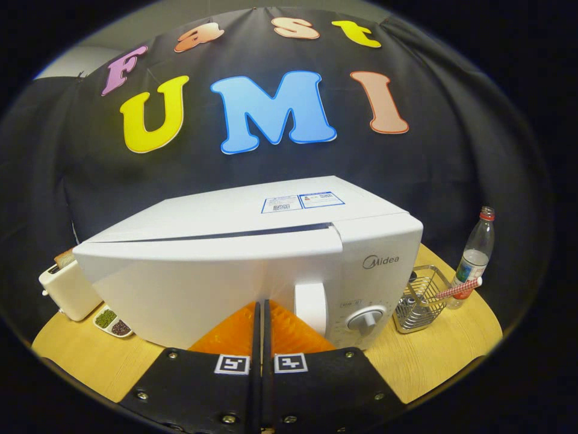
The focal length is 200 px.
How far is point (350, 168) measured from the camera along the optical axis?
1.872 ft

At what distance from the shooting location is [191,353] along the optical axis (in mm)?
59

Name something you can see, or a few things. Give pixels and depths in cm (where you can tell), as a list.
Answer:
- microwave door [198, 284]: 12.9 cm
- toaster [67, 289]

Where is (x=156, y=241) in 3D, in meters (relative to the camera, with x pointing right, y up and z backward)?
(-0.111, -0.023, -0.139)

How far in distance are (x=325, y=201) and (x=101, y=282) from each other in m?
0.283

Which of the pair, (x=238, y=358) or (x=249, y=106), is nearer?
(x=238, y=358)

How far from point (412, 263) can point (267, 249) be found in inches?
4.47

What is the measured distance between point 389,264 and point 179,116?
70.4cm

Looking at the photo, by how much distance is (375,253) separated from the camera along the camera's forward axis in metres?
0.121

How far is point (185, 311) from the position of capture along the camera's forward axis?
147mm

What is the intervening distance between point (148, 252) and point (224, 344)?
0.101 meters

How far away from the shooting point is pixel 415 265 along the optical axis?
0.392m

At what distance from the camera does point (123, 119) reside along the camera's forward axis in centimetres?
45.6

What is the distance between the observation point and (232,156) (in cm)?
55.9

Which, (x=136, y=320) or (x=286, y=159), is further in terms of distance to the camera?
(x=286, y=159)

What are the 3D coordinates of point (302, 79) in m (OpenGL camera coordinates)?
(0.063, 0.501, -0.482)

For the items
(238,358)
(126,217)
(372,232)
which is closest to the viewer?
(238,358)

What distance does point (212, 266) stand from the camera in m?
0.121
